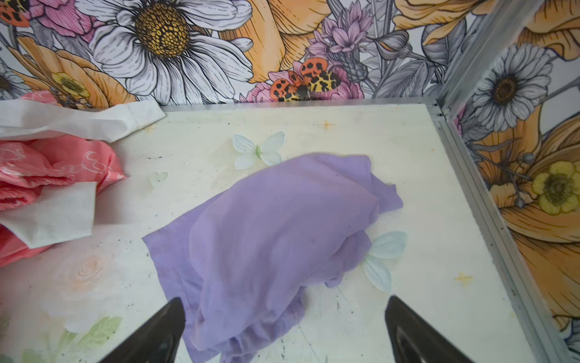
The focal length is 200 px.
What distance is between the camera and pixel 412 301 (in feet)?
0.82

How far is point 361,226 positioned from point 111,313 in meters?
0.34

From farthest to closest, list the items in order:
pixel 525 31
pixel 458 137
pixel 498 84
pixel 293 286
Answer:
pixel 458 137 > pixel 498 84 > pixel 525 31 > pixel 293 286

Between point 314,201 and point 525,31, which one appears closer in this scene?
point 314,201

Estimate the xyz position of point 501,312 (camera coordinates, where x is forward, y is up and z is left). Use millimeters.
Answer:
(239, -132, -257)

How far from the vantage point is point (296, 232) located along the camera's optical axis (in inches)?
9.11

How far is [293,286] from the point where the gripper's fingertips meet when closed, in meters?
0.12

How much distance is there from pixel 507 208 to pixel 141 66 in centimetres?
72.0

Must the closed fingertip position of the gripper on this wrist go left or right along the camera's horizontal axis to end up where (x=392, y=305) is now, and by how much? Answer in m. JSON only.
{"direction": "right", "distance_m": 0.047}

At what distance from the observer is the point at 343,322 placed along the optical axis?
0.25 m

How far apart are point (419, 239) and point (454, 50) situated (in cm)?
34.2

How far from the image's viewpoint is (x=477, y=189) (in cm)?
35.9

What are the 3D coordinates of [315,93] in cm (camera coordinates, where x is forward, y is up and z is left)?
(45.7, 20.7, -7.0)

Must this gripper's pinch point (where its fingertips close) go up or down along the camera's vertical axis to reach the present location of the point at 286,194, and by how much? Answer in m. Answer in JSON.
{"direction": "up", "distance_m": 0.047}

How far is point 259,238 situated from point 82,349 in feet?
0.85

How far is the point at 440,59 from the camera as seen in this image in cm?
38.7

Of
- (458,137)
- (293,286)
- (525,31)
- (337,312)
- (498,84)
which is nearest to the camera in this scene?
(293,286)

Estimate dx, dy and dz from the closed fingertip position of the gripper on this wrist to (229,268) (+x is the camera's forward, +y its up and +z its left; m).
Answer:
(0.109, -0.021, 0.054)

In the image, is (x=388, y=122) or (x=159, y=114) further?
(x=159, y=114)

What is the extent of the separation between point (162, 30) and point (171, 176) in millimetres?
247

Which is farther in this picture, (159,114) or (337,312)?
(159,114)

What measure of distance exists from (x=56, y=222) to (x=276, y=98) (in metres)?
0.42

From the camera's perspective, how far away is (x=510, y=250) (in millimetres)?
314

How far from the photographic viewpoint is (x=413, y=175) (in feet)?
1.10

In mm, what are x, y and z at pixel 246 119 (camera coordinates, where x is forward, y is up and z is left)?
(427, 142, 80)

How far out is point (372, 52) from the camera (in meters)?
0.38

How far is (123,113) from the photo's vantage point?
1.399ft
